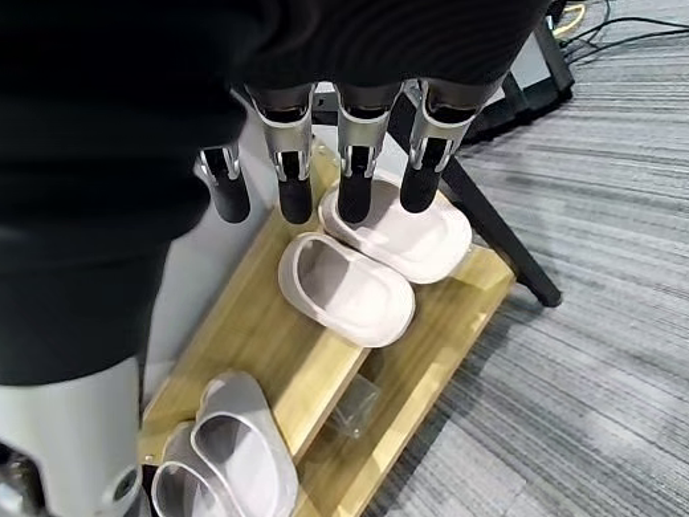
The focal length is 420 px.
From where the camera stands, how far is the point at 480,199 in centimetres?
48.2

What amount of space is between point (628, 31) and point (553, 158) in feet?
0.973

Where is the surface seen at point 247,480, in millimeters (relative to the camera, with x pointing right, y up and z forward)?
(-115, -260, 466)

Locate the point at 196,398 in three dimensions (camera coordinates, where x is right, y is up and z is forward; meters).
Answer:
(-0.228, -0.215, 0.612)

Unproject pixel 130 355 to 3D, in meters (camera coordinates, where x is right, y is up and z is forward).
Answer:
(-0.034, -0.015, 0.063)

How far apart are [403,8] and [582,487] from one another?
660mm

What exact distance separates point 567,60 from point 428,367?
28.71 inches

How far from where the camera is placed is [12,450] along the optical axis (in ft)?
0.188

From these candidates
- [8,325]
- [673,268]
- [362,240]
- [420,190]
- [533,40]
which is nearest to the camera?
[8,325]

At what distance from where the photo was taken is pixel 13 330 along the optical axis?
2.03 inches

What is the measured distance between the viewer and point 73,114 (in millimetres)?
45

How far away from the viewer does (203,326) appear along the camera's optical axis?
0.624m

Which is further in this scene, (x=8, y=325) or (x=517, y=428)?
(x=517, y=428)

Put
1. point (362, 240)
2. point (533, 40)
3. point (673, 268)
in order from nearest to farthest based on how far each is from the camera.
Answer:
point (362, 240)
point (673, 268)
point (533, 40)

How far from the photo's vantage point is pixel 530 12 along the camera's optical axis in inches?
2.90

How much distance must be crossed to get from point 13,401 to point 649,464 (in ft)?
2.191

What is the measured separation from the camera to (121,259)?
55 mm

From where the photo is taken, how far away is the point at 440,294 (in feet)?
2.271

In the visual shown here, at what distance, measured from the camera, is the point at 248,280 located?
63.4cm

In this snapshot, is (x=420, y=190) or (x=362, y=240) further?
(x=362, y=240)

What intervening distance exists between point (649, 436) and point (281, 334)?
49.0 centimetres

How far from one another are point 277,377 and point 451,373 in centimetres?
25.7
